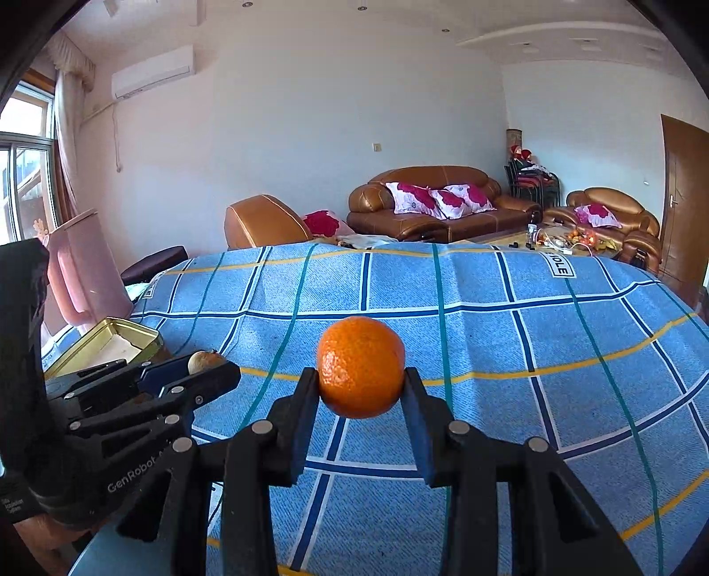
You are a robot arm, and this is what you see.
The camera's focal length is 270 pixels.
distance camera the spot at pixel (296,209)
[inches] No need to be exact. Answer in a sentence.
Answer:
In this image, the depth of the spot at pixel (296,209) is roughly 96 inches.
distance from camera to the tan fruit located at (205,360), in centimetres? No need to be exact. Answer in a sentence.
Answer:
The camera sees the tan fruit located at (205,360) at a depth of 15 centimetres.
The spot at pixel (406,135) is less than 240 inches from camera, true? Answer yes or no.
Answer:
yes
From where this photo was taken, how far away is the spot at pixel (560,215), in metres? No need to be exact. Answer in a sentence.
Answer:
The z-distance from the camera to the spot at pixel (560,215) is 2.28 metres.
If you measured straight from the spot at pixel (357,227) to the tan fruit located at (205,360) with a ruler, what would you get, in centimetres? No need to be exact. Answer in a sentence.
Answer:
The real-world distance between the spot at pixel (357,227) and the tan fruit located at (205,360) is approximately 233 centimetres.
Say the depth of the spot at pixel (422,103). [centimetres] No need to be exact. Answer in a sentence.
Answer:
The camera is separated from the spot at pixel (422,103) by 248 centimetres.
